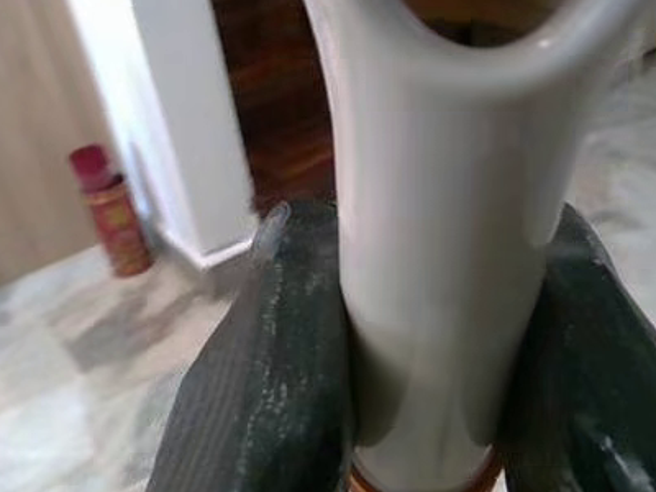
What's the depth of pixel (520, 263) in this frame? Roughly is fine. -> ~6cm.
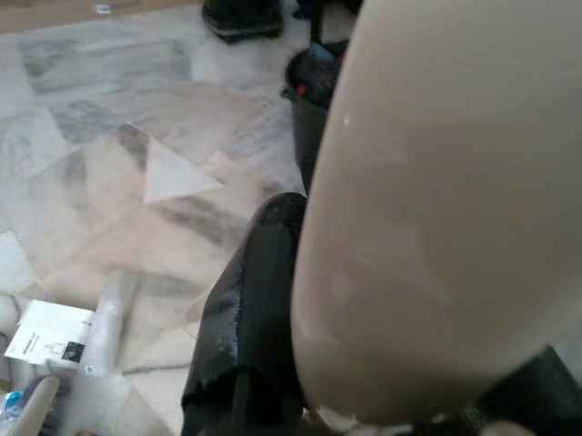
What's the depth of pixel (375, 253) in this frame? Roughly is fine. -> ~7cm.
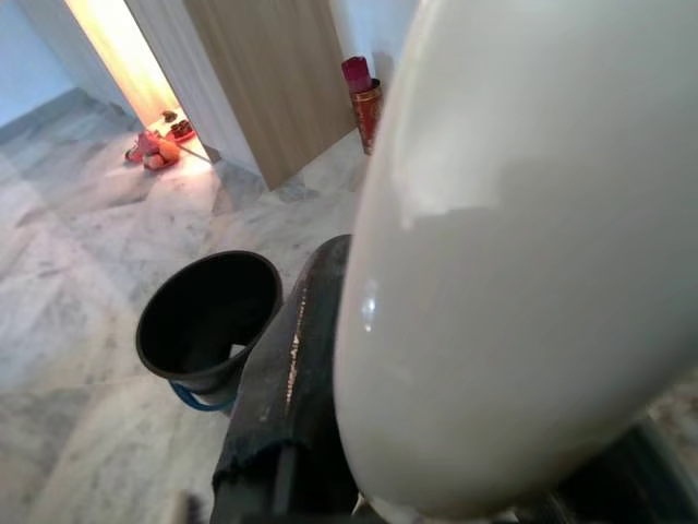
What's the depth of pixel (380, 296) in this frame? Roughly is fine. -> ~7cm.
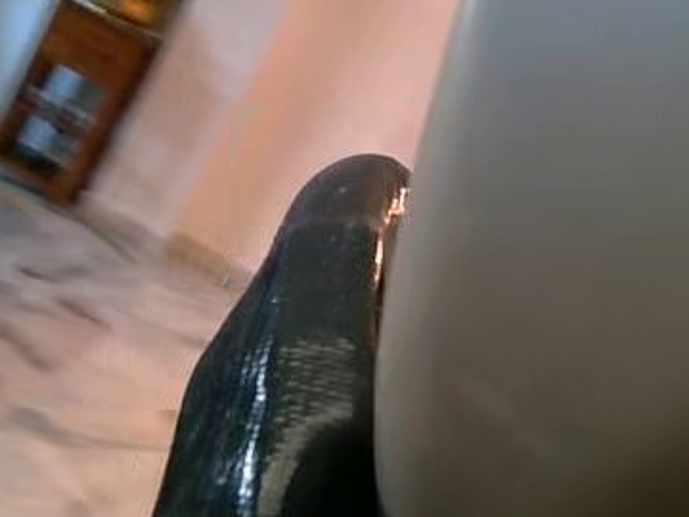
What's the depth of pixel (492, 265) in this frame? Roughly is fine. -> ~7cm.
